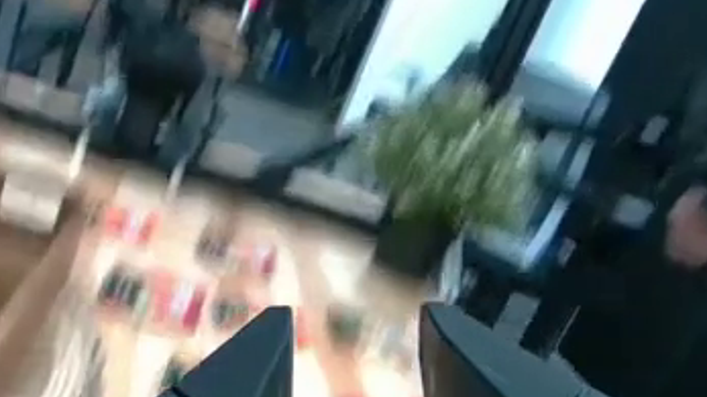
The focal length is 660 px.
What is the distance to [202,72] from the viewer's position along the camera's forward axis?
0.69 meters

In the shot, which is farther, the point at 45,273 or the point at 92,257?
the point at 92,257

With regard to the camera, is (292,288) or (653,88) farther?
(653,88)

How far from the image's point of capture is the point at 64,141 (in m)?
0.71

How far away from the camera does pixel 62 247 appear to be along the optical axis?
0.40 m

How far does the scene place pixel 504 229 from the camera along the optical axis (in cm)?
67.6

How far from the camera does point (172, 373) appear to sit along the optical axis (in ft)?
1.36

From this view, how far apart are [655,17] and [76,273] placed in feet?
7.97

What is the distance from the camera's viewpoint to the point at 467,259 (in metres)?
0.84

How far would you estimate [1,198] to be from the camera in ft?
1.41

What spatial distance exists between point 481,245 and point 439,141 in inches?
10.16

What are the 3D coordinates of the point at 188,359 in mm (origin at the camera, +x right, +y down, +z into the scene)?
(-113, 109, 438)

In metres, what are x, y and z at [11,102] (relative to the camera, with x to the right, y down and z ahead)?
(-0.380, -0.106, 0.706)

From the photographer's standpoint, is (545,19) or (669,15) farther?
(669,15)

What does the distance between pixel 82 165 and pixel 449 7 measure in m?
3.06

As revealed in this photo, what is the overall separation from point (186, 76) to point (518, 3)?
36.9cm

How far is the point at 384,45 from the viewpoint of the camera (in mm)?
3557

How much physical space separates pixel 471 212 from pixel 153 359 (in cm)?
35.7

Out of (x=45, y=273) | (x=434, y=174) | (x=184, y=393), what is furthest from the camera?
(x=434, y=174)

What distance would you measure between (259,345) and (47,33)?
210.0 cm

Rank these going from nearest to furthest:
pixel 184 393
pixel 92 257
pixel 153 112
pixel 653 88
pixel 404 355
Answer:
pixel 184 393, pixel 92 257, pixel 404 355, pixel 153 112, pixel 653 88

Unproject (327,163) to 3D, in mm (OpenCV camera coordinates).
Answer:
(-33, -40, 784)

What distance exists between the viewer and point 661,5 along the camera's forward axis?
242.5cm
